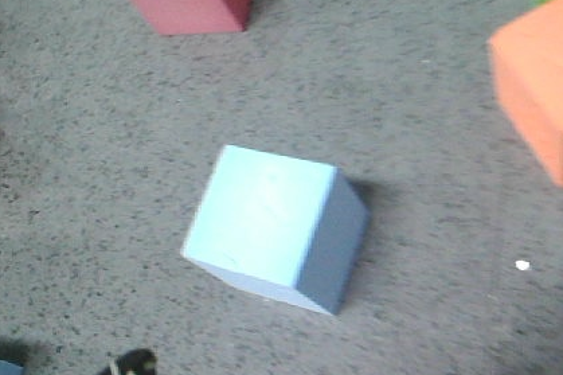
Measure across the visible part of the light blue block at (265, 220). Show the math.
True span ≈ 8.2 cm
Endpoints: (203, 199), (356, 251)
Apparent span = sqrt((356 - 203)^2 + (251 - 199)^2) = 162 px
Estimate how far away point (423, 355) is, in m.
0.321
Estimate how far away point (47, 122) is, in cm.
43.5
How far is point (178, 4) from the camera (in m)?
0.405
